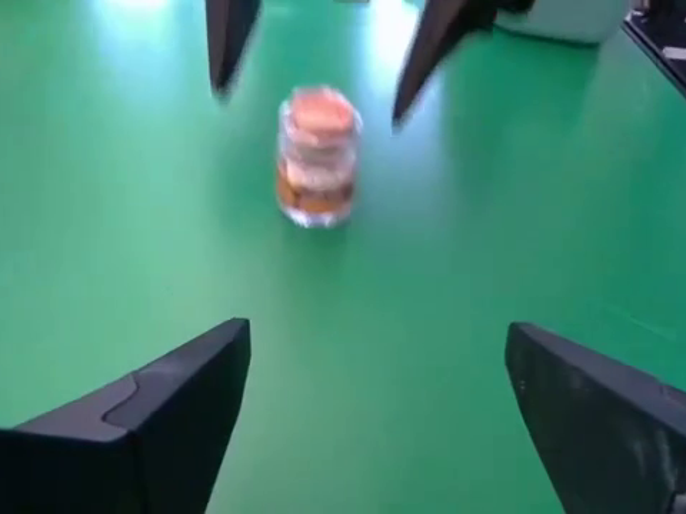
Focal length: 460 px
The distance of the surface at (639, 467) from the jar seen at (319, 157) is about 16.6 cm.
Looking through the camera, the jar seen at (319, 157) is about 20.5 cm away.
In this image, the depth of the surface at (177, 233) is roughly 21.8 cm.
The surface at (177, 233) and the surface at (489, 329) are 15.0 cm apart.
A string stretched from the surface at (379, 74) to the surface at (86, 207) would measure 22.1 cm.
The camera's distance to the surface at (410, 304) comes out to 21.0 cm.
